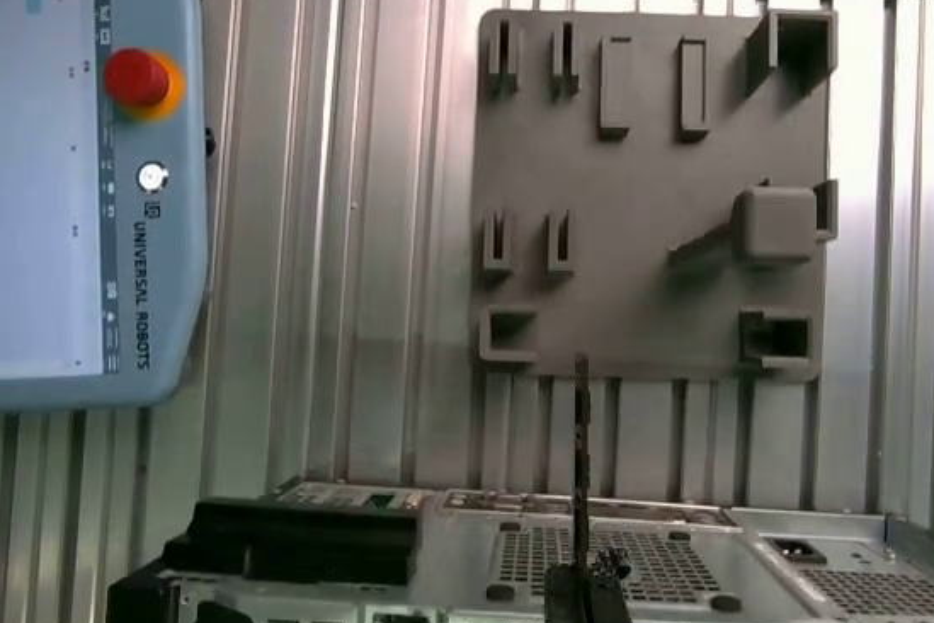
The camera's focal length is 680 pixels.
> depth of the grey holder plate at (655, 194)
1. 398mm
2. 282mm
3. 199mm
1.
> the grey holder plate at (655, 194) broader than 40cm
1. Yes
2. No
2.
